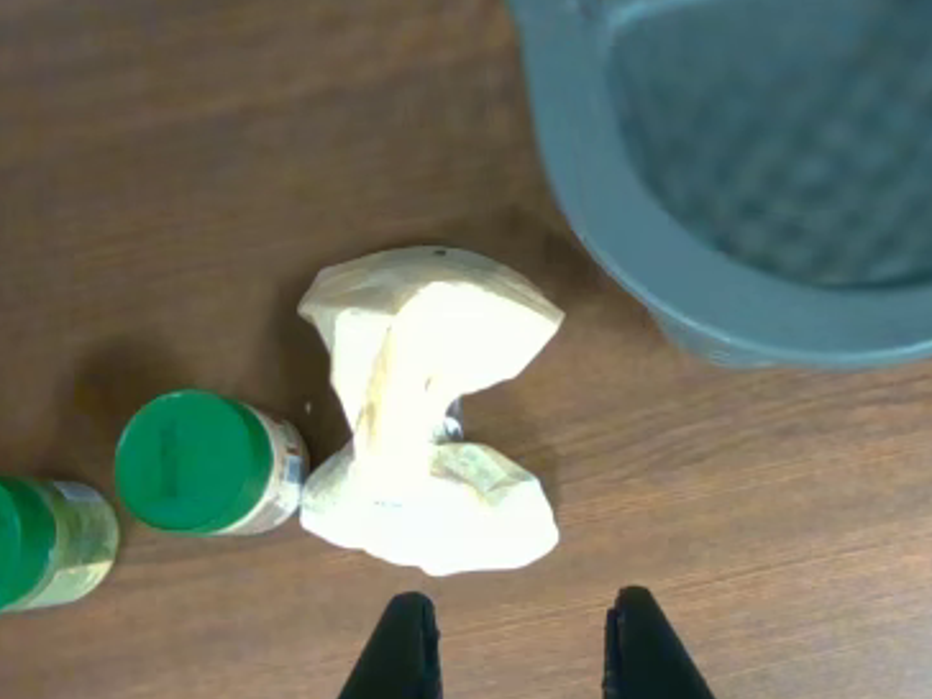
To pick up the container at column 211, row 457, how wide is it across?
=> about 0.088 m
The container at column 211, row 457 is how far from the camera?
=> about 0.382 m
